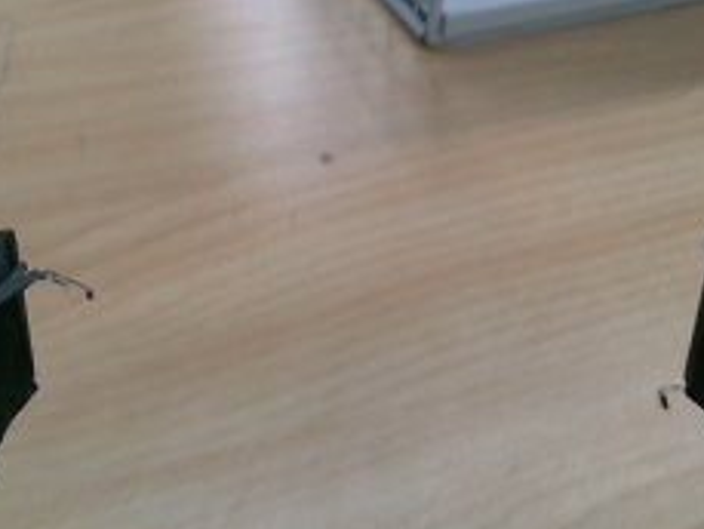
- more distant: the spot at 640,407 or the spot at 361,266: The spot at 361,266
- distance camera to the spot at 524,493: 5.7 inches
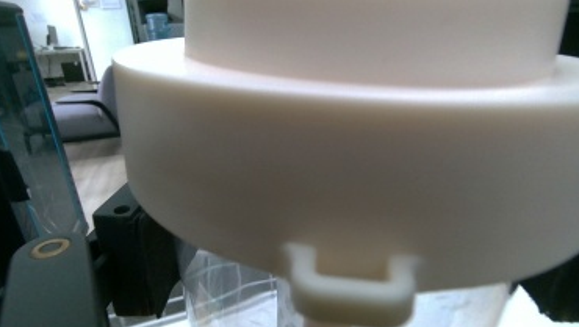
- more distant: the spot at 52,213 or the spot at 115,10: The spot at 115,10
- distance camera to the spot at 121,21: 159.0 inches
